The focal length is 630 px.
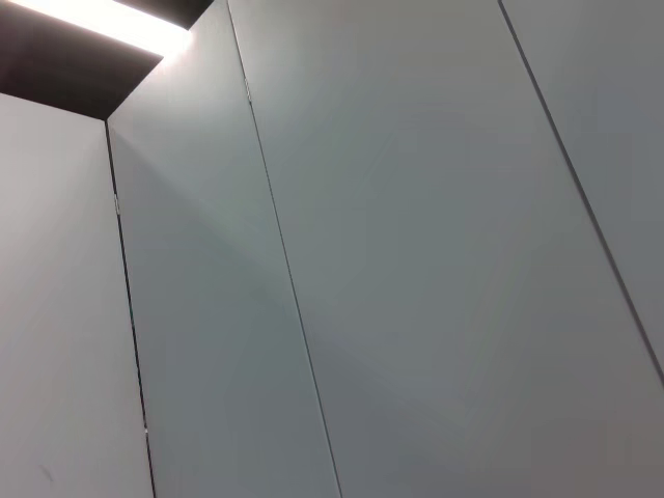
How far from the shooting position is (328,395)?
2.442 feet

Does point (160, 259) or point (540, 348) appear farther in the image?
point (160, 259)

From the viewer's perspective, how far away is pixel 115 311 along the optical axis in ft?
3.497

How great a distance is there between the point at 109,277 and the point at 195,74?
376 millimetres

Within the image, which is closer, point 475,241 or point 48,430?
point 475,241

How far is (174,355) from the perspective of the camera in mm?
985

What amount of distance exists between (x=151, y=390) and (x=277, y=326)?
33.3 centimetres

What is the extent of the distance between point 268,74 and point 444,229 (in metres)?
0.370

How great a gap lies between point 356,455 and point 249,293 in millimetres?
272

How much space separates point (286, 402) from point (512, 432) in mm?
314

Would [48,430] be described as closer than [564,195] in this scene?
No

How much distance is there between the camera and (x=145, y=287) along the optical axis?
1062 mm

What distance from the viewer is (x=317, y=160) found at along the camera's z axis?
0.775m

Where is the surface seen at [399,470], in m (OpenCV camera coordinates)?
(0.064, 0.231, 0.664)

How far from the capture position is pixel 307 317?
30.56 inches

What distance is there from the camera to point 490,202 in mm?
601

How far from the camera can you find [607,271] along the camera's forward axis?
0.520m

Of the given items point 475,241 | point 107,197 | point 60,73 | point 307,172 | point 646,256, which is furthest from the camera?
point 60,73

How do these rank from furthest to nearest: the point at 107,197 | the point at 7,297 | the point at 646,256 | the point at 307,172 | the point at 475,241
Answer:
the point at 107,197 → the point at 7,297 → the point at 307,172 → the point at 475,241 → the point at 646,256

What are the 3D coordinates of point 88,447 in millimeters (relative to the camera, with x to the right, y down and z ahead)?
(-371, 292, 940)

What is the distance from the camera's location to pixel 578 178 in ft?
1.776

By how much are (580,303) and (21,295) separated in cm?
80.1

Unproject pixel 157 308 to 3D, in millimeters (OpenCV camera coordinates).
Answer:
(-298, 95, 1033)
